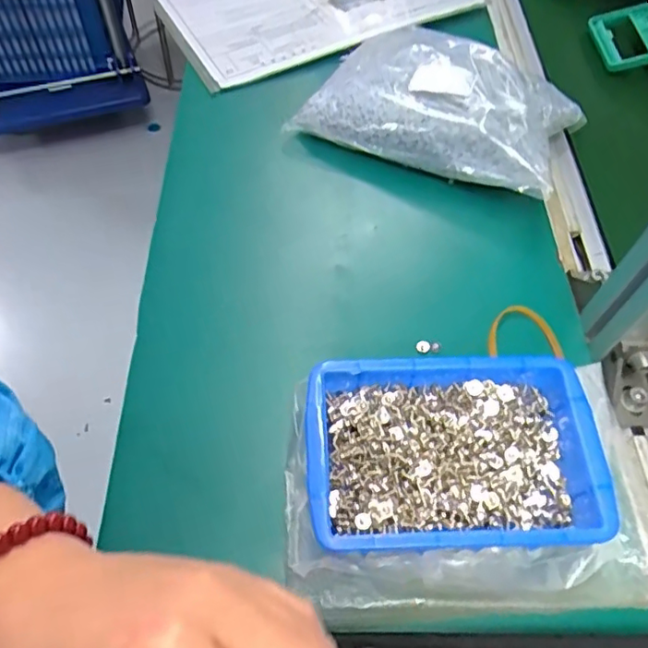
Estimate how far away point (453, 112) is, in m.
0.449
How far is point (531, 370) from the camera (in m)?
0.281
